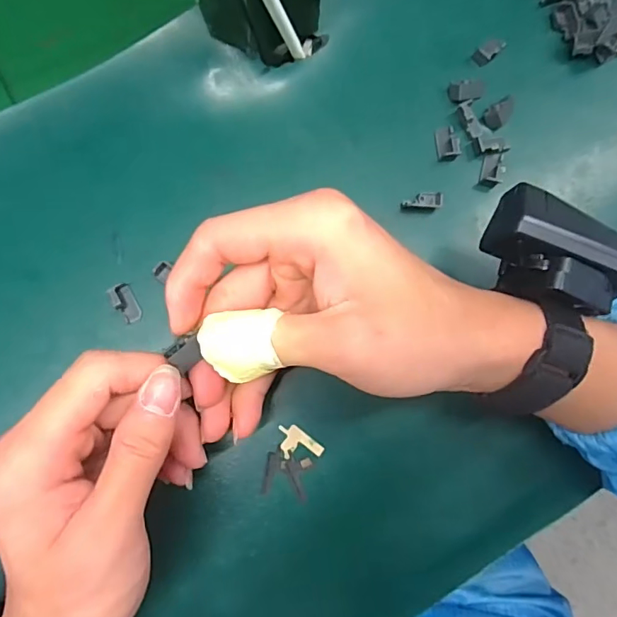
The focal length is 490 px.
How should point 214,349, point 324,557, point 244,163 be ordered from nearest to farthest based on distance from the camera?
point 214,349
point 324,557
point 244,163

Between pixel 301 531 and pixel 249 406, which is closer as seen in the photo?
pixel 249 406

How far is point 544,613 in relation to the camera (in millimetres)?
437

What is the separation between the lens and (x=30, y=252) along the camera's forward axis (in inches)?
10.74

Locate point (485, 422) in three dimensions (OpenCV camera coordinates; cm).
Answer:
(9.9, 6.4, 27.9)

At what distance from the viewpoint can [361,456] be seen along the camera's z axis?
276mm

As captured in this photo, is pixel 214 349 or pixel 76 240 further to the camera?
pixel 76 240

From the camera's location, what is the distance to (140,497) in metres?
0.184

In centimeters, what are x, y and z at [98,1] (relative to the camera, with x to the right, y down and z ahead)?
(-14.1, -20.6, 31.5)

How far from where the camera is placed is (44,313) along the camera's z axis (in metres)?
0.271

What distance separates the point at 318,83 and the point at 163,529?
273 mm

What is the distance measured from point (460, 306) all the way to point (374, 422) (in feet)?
0.361

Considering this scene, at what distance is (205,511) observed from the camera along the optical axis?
0.266 m

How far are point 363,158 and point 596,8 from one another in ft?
0.566

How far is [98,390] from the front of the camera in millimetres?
183

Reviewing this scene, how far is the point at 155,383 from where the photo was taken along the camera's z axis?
0.633 ft

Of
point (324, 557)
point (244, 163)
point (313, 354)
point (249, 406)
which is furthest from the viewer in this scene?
point (244, 163)

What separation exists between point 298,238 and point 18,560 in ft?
0.492

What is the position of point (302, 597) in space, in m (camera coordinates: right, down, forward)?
(-0.003, 0.151, 0.262)

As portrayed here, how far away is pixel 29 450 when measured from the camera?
17.0 cm

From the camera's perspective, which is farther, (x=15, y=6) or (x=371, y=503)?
(x=15, y=6)

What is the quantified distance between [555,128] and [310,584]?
303 mm

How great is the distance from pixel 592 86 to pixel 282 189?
21.1 cm
